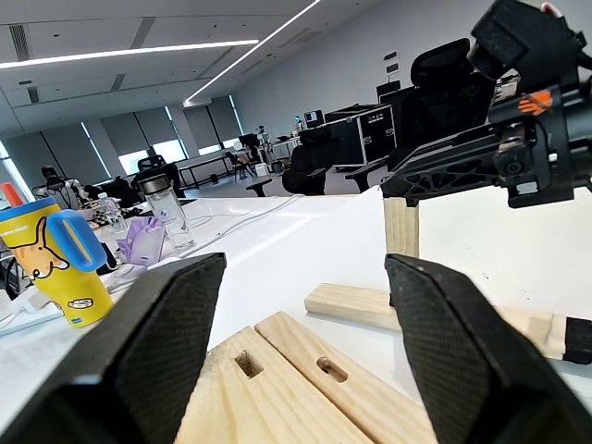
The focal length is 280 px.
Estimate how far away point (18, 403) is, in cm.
31.5
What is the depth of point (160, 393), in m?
0.061
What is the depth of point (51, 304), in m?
0.519
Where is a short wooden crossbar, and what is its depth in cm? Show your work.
Location: (401, 228)
Endpoints: (385, 227), (418, 227)
Apparent size = 418 - 385 = 33 px
Actual size ≈ 2.2 cm
Depth = focal length × actual size / apparent size = 280 × 2.2 / 33 = 18.7 cm
